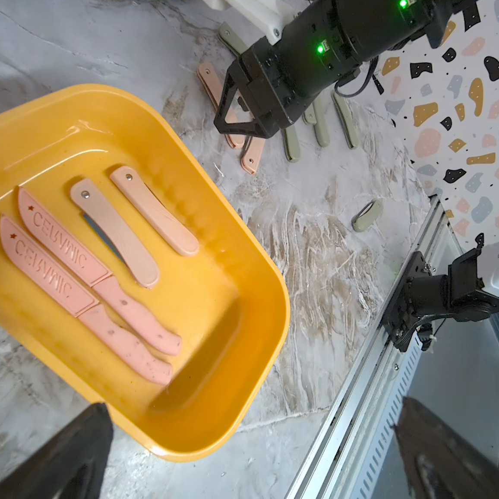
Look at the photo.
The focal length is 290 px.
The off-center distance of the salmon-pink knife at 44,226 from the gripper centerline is 0.156 m left.
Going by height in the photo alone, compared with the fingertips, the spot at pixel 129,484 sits lower.
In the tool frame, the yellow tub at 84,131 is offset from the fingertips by 0.133 m left, 0.063 m up and 0.182 m forward.
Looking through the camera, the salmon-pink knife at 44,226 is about 0.216 m away.
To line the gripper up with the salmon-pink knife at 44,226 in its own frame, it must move 0.005 m up.
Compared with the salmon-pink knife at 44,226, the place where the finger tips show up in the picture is lower.
